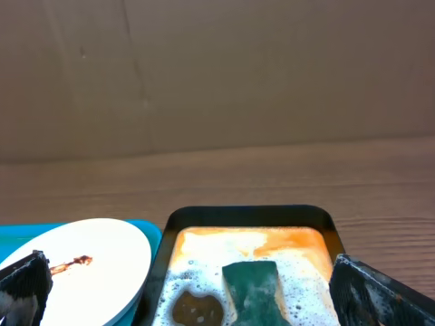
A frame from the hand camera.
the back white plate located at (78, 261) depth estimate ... 35.1 cm.
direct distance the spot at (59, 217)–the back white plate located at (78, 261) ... 13.4 cm.
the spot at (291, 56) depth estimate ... 55.0 cm.
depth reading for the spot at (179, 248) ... 35.2 cm.
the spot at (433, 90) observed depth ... 57.7 cm.
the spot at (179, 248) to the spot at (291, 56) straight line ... 40.0 cm.
